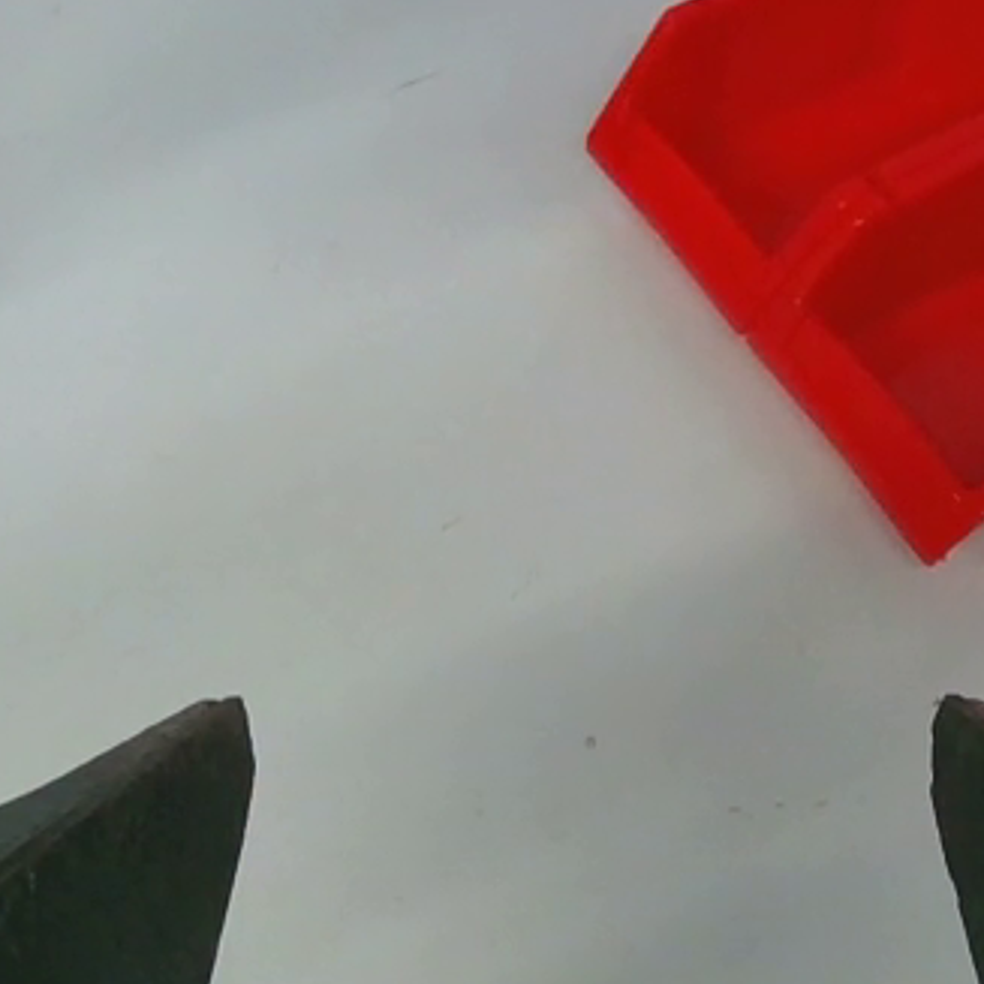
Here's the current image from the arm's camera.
Compared with the fingertips, the red tray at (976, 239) sits off to the side by 158 millimetres to the right.
The fingertips would draw even with the red tray after a forward move of 338 millimetres.
